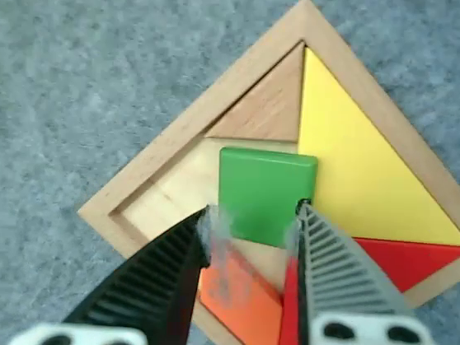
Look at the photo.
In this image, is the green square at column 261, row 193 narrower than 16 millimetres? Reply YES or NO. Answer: NO
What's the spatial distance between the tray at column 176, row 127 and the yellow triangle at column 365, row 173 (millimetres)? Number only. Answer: 72
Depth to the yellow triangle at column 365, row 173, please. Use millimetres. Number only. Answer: 136
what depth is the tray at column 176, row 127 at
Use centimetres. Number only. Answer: 13.8
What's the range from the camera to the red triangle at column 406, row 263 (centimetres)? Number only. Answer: 14.6
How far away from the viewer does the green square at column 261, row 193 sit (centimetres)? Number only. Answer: 13.8
